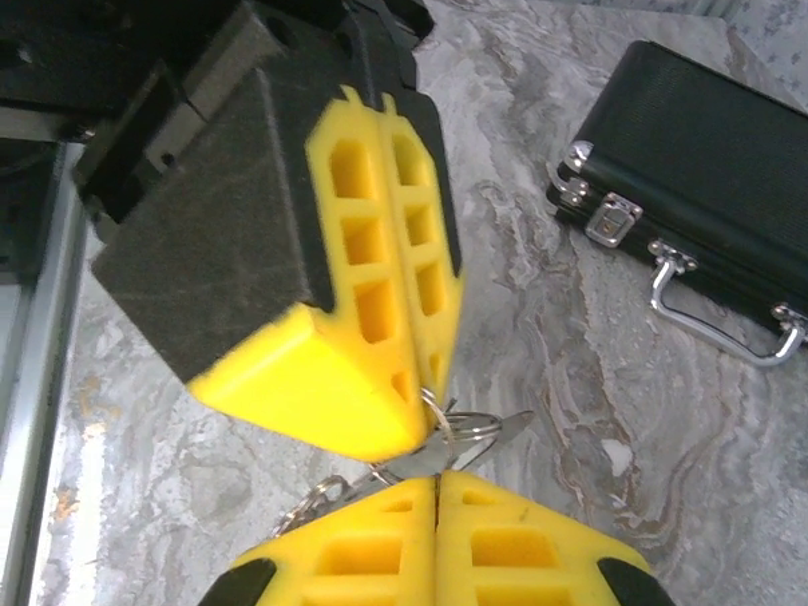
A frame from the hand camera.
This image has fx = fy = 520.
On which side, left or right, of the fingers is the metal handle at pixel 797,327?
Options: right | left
right

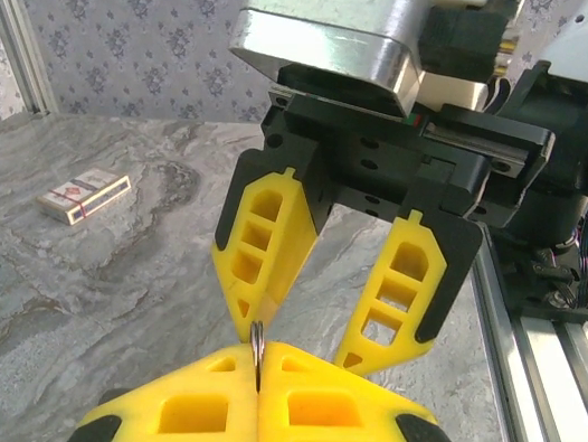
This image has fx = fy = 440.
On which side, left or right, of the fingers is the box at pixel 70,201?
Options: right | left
left

